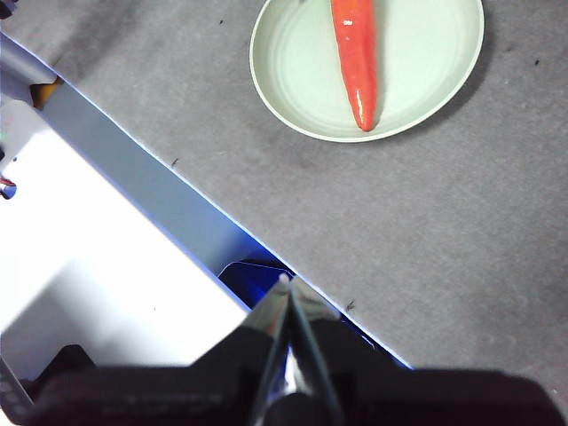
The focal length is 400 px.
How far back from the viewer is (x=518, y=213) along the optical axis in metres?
0.300

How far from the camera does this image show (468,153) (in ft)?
1.051

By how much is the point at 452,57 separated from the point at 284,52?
152mm

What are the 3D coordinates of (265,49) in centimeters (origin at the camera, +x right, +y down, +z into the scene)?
(-2.5, -15.8, 39.1)

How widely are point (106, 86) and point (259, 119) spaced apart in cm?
18.9

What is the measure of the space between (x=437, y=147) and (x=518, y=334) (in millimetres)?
151

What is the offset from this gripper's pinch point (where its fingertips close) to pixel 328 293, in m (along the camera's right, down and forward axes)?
(0.031, 0.040, 0.190)

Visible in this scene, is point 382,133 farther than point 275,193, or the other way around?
point 275,193

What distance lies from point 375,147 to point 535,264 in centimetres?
14.9

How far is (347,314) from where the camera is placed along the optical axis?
0.316 metres

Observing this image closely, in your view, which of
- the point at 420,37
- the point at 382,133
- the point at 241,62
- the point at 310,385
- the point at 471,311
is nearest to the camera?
the point at 310,385

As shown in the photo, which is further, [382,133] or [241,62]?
[241,62]

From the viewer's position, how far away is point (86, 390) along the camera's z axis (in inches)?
2.09

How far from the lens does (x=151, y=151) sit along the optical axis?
40.5 centimetres

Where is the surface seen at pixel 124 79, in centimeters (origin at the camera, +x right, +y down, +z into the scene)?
(-18.0, -14.3, 43.6)

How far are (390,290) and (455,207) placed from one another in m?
0.083

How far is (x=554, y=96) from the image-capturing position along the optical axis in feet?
1.026

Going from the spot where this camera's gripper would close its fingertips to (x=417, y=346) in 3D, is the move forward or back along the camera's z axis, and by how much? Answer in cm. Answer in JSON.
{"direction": "forward", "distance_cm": 16.4}

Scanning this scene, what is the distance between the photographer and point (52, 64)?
47.2 centimetres

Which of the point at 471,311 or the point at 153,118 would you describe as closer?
the point at 471,311

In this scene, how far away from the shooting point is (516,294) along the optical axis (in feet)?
0.944

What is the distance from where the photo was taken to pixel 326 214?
34.1 cm

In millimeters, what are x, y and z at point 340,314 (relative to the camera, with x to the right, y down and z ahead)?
(40, 83, 323)

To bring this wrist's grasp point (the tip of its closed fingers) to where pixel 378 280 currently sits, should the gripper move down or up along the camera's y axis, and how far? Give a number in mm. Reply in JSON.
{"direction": "down", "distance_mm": 29}

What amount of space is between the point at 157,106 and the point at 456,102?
28.8 cm

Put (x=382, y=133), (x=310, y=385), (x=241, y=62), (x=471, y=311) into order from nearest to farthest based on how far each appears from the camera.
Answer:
(x=310, y=385) → (x=471, y=311) → (x=382, y=133) → (x=241, y=62)

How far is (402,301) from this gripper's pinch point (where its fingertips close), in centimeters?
19.8
